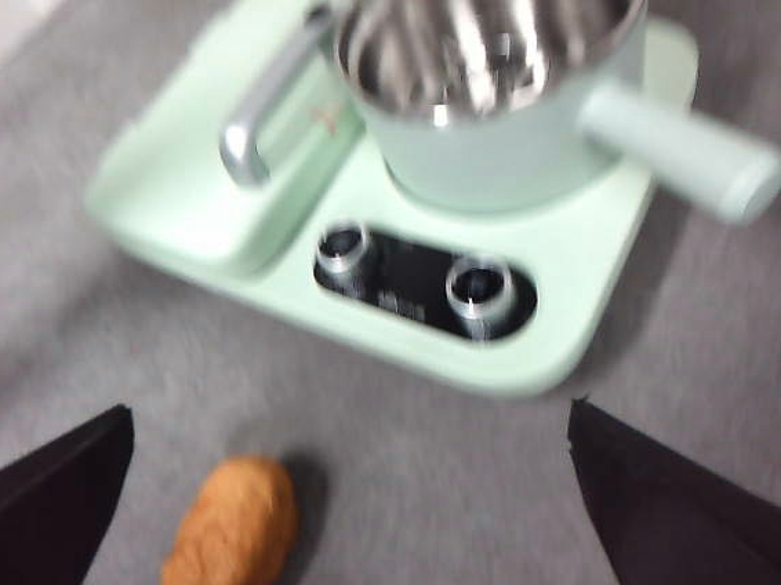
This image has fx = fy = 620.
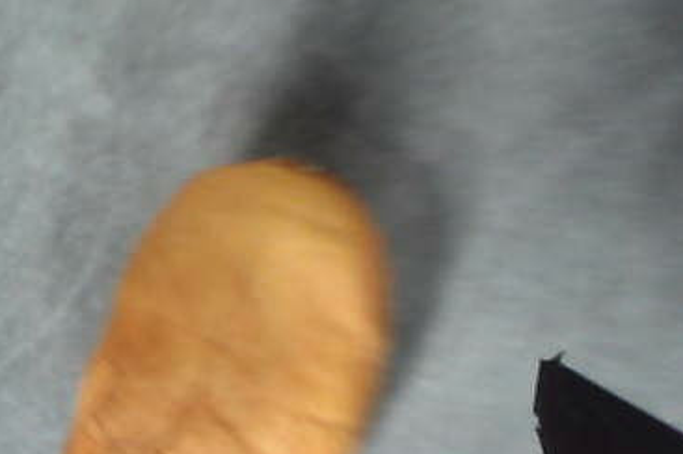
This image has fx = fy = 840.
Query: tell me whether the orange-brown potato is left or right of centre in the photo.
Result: left
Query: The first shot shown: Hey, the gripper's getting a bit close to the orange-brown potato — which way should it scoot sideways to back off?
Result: right
